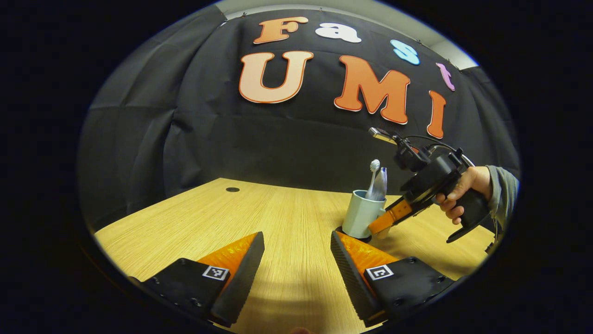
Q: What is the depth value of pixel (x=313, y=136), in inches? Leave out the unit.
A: 21.5
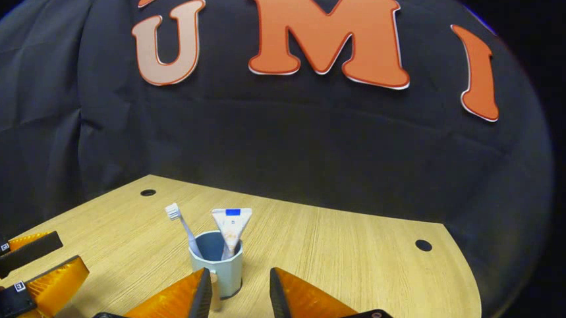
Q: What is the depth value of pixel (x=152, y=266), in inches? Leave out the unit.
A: 11.2
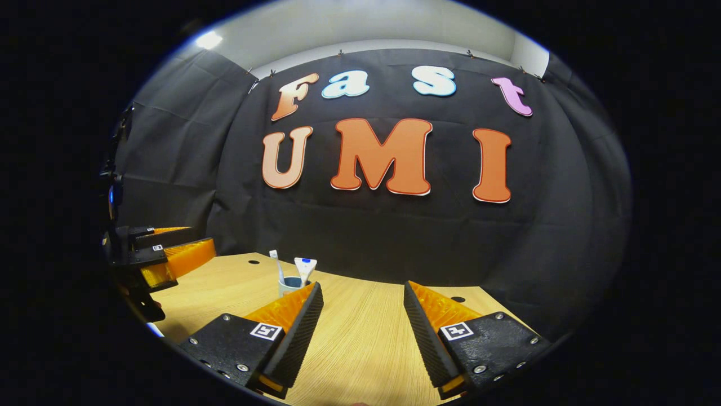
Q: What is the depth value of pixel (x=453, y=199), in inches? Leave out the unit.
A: 20.7
